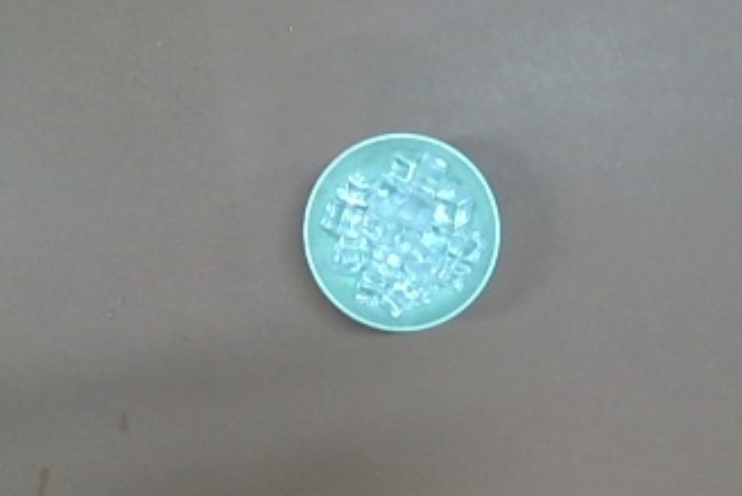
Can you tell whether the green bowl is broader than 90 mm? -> yes
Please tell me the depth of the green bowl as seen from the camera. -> ~608 mm
